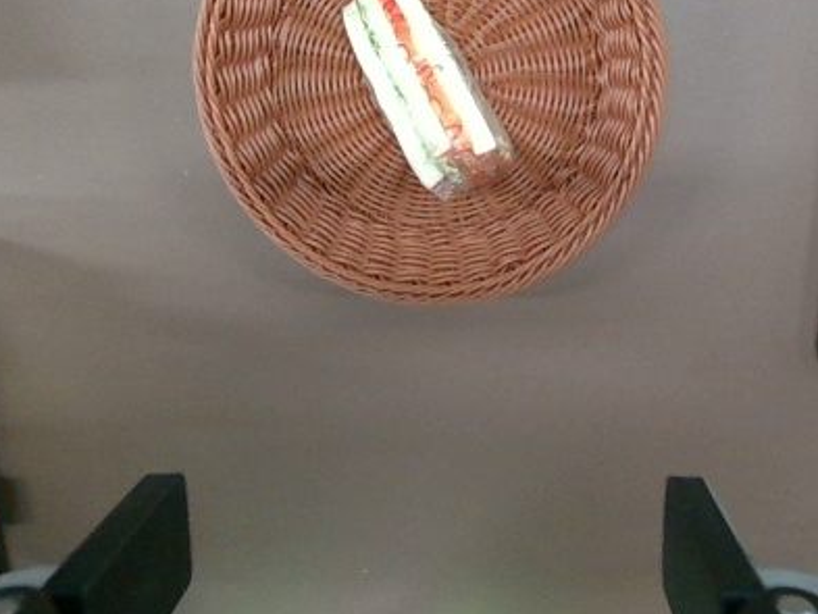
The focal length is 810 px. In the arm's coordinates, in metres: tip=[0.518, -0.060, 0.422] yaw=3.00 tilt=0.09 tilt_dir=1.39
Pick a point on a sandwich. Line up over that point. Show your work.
Sandwich: at (423, 80)
Going straight down, the gripper lands at: (473, 151)
Error right in the picture ~ -0.025 m
Error up in the picture ~ 0.058 m
Picture right, in the arm's axes = (cos(yaw), sin(yaw)) = (cos(3.00), sin(3.00)) = (-0.990, 0.141)
Picture up, in the arm's axes = (-sin(yaw), cos(yaw)) = (-0.141, -0.990)
Move = error right * picture right + error up * picture up = -0.025 * (-0.990, 0.141) + 0.058 * (-0.141, -0.990) = (0.017, -0.061) m
Goal = tip + move = (0.518, -0.060) + (0.017, -0.061) = (0.535, -0.121) m
Distance to move = sqrt(0.017**2 + (-0.061)**2) = 0.063 m
Lined up already (within 0.02 m)? 0.063 >= 0.02, so no
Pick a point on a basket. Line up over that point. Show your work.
Basket: at (269, 32)
Going straight down, the gripper lands at: (473, 151)
Error right in the picture ~ -0.133 m
Error up in the picture ~ 0.084 m
Picture right, in the arm's axes = (cos(yaw), sin(yaw)) = (cos(3.00), sin(3.00)) = (-0.990, 0.141)
Picture up, in the arm's axes = (-sin(yaw), cos(yaw)) = (-0.141, -0.990)
Move = error right * picture right + error up * picture up = -0.133 * (-0.990, 0.141) + 0.084 * (-0.141, -0.990) = (0.120, -0.102) m
Goal = tip + move = (0.518, -0.060) + (0.120, -0.102) = (0.638, -0.162) m
Distance to move = sqrt(0.120**2 + (-0.102)**2) = 0.157 m
Lined up already (within 0.02 m)? 0.157 >= 0.02, so no
